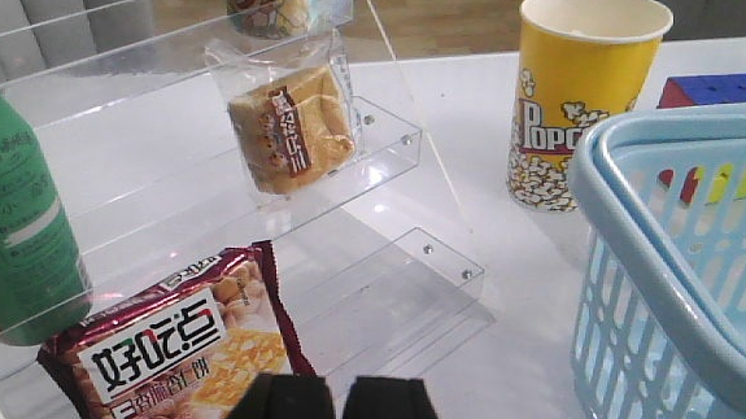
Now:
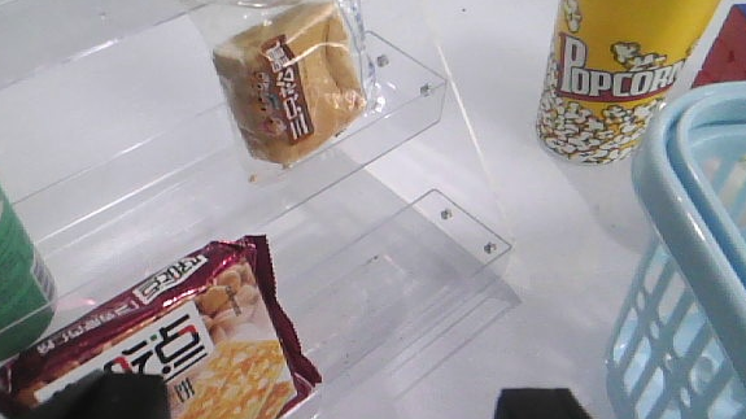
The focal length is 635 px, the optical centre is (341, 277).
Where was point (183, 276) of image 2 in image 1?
[201, 271]
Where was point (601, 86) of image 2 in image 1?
[556, 141]
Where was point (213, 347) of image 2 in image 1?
[225, 331]
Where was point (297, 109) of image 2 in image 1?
[297, 147]
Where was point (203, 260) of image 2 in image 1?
[218, 258]
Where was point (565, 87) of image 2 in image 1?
[526, 144]
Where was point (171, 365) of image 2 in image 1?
[190, 343]
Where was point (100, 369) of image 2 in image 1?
[132, 338]
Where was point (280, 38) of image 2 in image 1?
[283, 88]
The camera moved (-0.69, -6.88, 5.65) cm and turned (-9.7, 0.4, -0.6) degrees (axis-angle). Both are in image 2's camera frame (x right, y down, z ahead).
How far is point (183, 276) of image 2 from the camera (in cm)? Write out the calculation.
Same point in image 1: (201, 271)
Lens distortion: small
Corrected for the turn = (201, 271) rotated by (9.7, -0.4, 0.6) degrees = (195, 161)
Shift in y = 161 - 276 = -115 px
Pixels from centre = 161 - 277 = -116 px
Depth = (focal length * move down - pixels from centre * move ahead) / shift = (635 * (-6.88) - (-116) * 5.65) / (-115) = (-4368.8 - (-655.4)) / (-115) = -3713.4 / (-115) = 32.3 cm
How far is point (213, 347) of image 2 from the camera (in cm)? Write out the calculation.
Same point in image 1: (225, 331)
Lens distortion: small
Corrected for the turn = (225, 331) rotated by (9.7, -0.4, 0.6) degrees = (220, 222)
Shift in y = 222 - 347 = -125 px
Pixels from centre = 222 - 277 = -55 px
Depth = (focal length * move down - pixels from centre * move ahead) / shift = (635 * (-6.88) - (-55) * 5.65) / (-125) = (-4368.8 - (-310.75)) / (-125) = -4058.05 / (-125) = 32.5 cm
